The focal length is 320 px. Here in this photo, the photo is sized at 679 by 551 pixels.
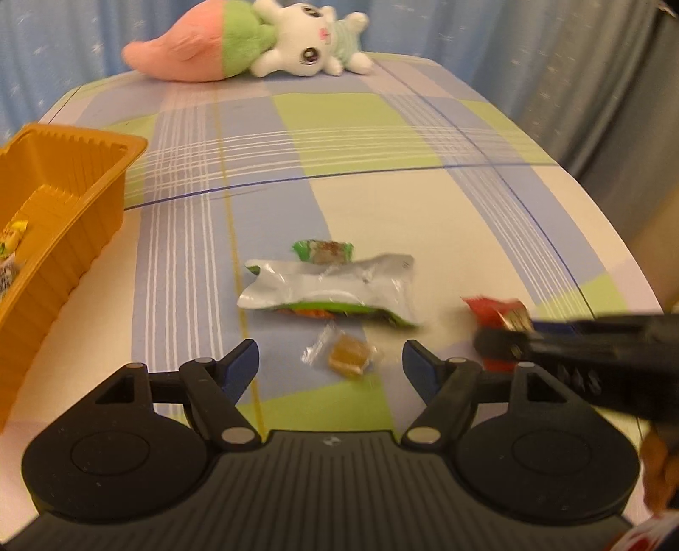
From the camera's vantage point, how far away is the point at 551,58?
72.6cm

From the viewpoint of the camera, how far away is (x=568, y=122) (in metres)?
0.85

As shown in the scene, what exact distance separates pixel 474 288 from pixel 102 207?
0.908 ft

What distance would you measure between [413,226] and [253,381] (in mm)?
170

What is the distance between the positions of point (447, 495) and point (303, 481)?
0.03 m

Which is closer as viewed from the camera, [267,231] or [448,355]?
[448,355]

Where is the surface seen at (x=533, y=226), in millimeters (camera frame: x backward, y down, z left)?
(-276, -44, -207)

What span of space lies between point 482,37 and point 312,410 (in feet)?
3.15

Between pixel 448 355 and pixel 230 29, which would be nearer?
pixel 448 355

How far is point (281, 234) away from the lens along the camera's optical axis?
231 millimetres

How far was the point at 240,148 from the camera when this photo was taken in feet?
0.94

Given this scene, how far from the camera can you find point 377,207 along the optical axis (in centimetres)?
25.9

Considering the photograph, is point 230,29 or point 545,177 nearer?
point 230,29

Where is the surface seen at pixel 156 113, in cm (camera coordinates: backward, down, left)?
(-32.4, -19.9, 22.4)

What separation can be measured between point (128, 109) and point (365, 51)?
0.52 metres

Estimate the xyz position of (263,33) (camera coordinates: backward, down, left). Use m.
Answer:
(-0.337, -0.321, 0.093)

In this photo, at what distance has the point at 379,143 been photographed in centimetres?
31.8

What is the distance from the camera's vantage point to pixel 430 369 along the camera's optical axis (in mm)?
105

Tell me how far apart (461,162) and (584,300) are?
0.20 m

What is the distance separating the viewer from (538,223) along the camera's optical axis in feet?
0.92

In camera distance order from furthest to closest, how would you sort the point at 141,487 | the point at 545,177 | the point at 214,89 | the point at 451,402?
1. the point at 214,89
2. the point at 545,177
3. the point at 451,402
4. the point at 141,487

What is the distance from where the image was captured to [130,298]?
18.5cm

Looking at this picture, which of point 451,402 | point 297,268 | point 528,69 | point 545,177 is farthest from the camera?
point 528,69
